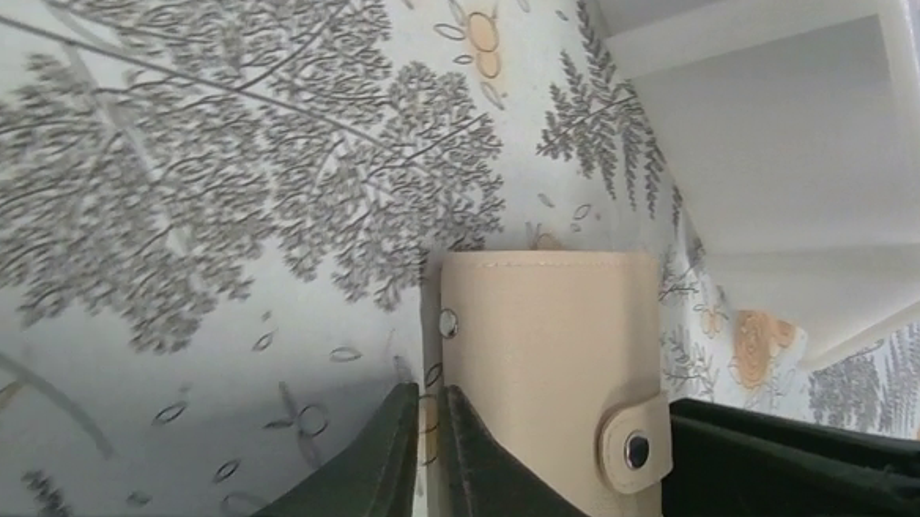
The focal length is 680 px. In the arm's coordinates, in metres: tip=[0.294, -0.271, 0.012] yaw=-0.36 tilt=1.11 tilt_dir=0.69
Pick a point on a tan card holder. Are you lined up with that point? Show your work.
Tan card holder: at (550, 312)
Spot straight below the gripper: (408, 395)
Gap right in the image ≈ 0.028 m
Gap up in the image ≈ 0.019 m
Image right, in the arm's axes = (cos(yaw), sin(yaw)) = (cos(-0.36), sin(-0.36)) = (0.936, -0.352)
Image up, in the arm's axes = (-sin(yaw), cos(yaw)) = (0.352, 0.936)
Move = gap right × image right + gap up × image up = 0.028 × (0.936, -0.352) + 0.019 × (0.352, 0.936) = (0.033, 0.008) m
New position = tip + move = (0.294, -0.271) + (0.033, 0.008) = (0.327, -0.263) m
Length of the move = √(0.033² + 0.008²) = 0.034 m
Lined up (within 0.02 m)? 0.034 ≥ 0.02, so no
